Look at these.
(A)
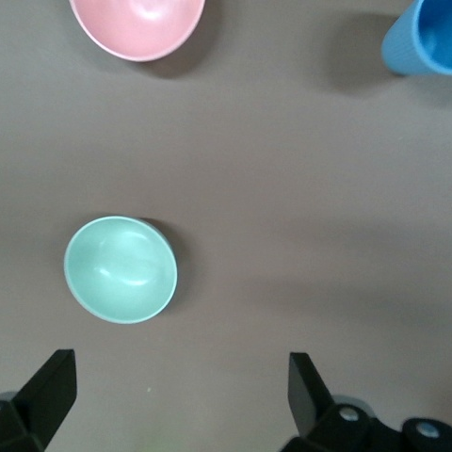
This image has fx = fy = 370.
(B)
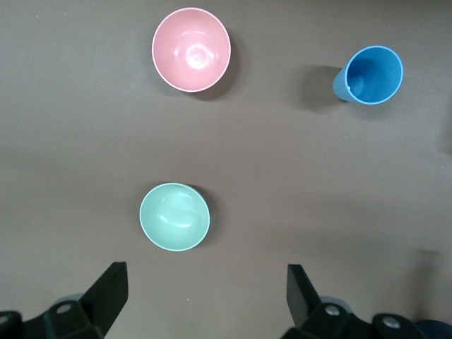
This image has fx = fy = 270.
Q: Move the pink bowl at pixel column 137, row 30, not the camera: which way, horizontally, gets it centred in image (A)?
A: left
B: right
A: B
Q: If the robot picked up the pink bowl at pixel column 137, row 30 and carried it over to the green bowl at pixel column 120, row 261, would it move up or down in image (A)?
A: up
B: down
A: B
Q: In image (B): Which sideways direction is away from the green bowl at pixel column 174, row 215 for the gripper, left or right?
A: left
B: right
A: B
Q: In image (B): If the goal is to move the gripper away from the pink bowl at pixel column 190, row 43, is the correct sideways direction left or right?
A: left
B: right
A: B
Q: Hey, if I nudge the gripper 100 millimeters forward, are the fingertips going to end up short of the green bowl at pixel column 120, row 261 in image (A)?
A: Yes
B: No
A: A
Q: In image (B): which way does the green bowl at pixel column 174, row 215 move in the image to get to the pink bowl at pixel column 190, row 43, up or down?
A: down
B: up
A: B
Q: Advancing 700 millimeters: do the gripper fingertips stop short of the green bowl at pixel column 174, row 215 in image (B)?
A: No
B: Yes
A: A
